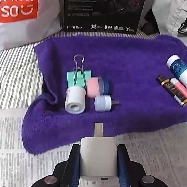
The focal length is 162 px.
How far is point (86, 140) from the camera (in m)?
0.11
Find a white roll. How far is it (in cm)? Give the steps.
Position in the image: (75, 100)
Opposite edges: (65, 99), (85, 100)
Span in the image = √((85 - 65)² + (100 - 99)²) = 20 px
True span ≈ 2.8 cm
Depth = focal length × true span / span in the image = 162 × 2.8 / 20 = 22.7 cm
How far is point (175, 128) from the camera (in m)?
0.25
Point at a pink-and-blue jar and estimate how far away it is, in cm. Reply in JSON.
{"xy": [98, 86], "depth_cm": 25.2}
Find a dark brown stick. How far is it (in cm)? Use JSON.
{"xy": [172, 90], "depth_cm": 28.2}
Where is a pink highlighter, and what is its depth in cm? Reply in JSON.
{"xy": [185, 92], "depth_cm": 28.2}
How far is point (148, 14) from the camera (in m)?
0.46
